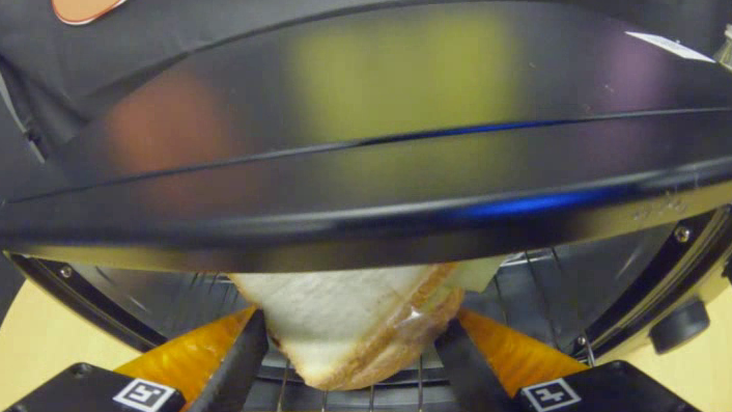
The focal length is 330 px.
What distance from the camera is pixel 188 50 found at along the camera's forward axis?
39.5 cm

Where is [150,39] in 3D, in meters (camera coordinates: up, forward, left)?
(0.292, 0.376, 0.337)

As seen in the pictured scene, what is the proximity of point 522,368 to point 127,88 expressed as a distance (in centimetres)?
63.2

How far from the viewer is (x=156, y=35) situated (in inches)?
14.68

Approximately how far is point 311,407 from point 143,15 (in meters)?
0.599

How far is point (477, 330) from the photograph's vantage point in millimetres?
119

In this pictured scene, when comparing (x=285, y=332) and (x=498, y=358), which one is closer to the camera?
(x=498, y=358)

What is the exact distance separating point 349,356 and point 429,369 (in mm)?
80

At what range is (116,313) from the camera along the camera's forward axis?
0.438ft

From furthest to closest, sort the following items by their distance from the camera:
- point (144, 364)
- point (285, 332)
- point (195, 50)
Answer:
point (195, 50) > point (285, 332) > point (144, 364)

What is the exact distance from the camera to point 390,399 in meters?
0.155

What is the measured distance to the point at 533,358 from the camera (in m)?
0.092

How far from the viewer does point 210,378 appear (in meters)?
0.085

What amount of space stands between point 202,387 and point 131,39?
571 mm

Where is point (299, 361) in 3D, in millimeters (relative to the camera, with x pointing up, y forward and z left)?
(-71, 117, 26)

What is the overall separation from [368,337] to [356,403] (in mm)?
86

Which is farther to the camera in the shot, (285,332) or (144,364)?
(285,332)

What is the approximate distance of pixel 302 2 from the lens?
363 mm

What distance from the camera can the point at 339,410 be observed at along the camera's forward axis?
15.3 cm

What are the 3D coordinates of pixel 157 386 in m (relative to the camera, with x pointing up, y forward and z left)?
(-0.060, 0.065, 0.057)

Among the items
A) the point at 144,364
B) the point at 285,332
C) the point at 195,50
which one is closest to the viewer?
the point at 144,364

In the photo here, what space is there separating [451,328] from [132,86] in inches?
23.21

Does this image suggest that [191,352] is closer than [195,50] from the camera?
Yes
